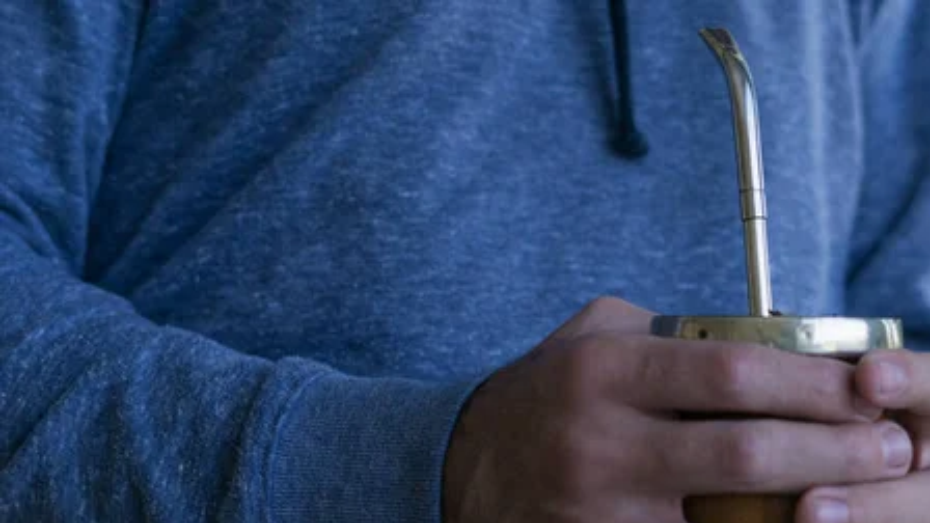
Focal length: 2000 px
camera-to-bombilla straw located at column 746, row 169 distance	65.0cm.
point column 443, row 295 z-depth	74.9cm.
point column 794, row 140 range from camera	82.7cm.
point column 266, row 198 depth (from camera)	75.4cm.
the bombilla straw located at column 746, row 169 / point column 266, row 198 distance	20.3cm.
